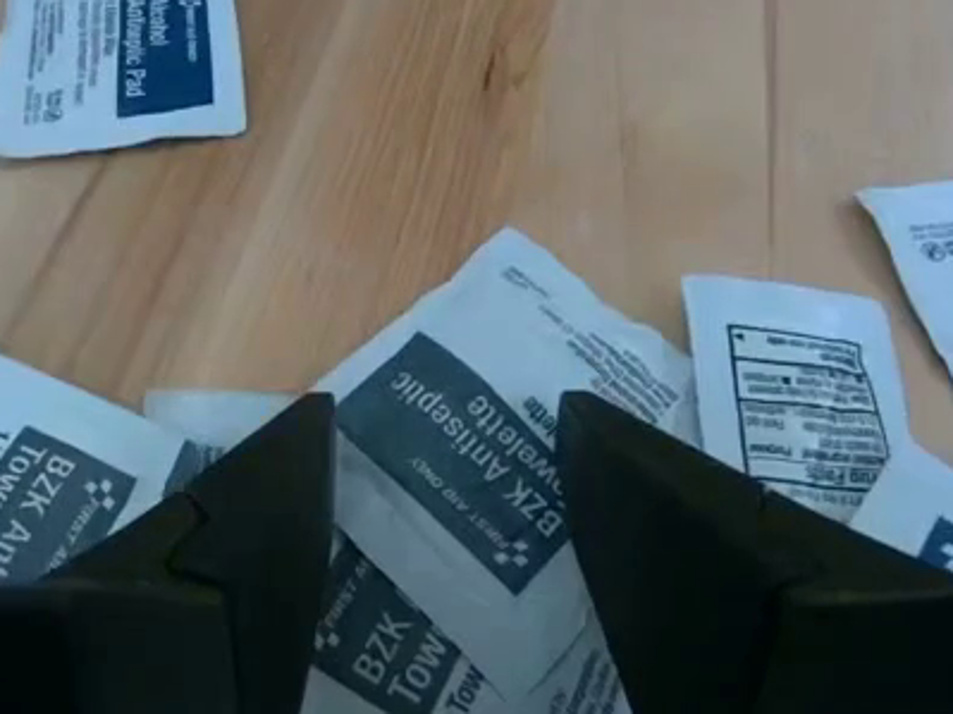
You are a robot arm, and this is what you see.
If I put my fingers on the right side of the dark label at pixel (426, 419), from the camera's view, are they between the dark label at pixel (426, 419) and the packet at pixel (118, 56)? no
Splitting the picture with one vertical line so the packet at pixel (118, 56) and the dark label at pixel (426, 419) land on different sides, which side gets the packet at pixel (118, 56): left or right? left
